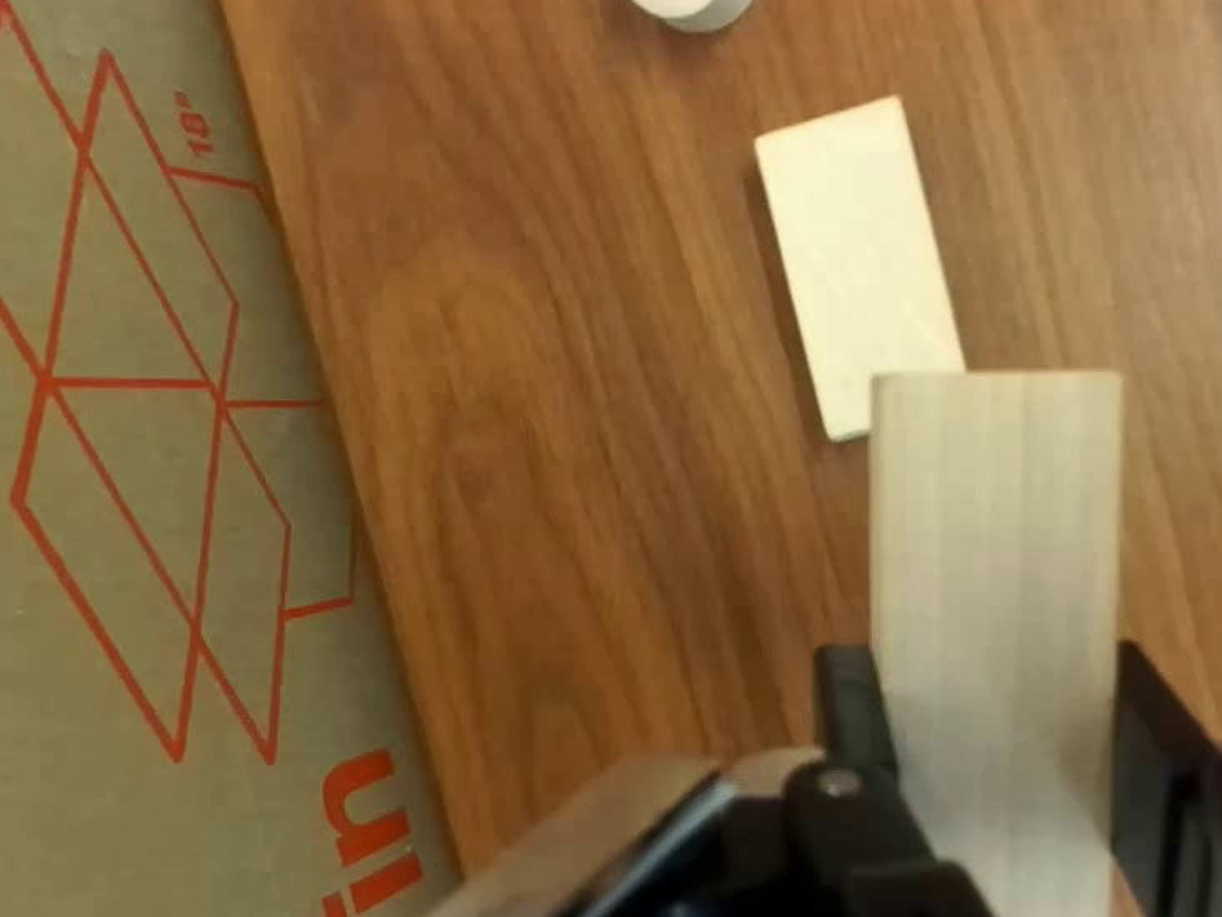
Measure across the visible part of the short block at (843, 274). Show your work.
Physical span ≈ 3.0 cm
Endpoints: (788, 288), (940, 250)
Span in the image = sqrt((940 - 788)^2 + (288 - 250)^2) = 157 px
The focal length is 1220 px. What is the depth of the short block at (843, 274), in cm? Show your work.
Distance from the camera = focal length * physical span / span in the image = 1220 * 3.0 / 157 = 23.3 cm
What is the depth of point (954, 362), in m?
0.237
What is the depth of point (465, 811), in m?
0.275
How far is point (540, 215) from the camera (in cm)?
26.1
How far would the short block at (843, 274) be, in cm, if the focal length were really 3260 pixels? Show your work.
Distance from the camera = focal length * physical span / span in the image = 3260 * 3.0 / 157 = 62.3 cm
